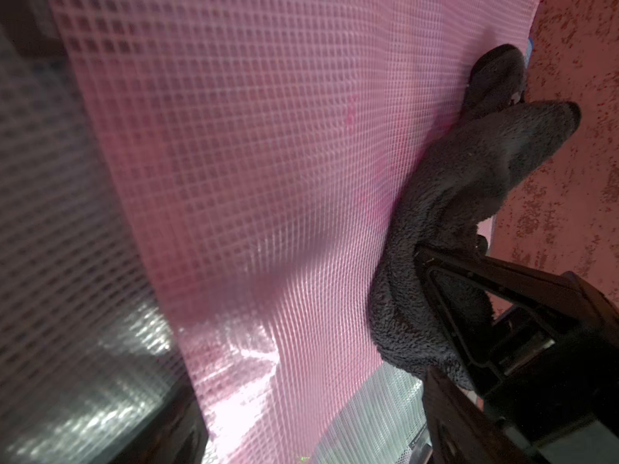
<question>How far does the hand need to go straight ahead to be even with the dark grey fluffy cloth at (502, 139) in millimeters?</question>
<answer>That'd be 102mm.</answer>
<question>how to center the jaws on the dark grey fluffy cloth? left or right, up or down, how much
Give it in millimeters.</question>
<answer>That's 111mm right and 64mm up.</answer>
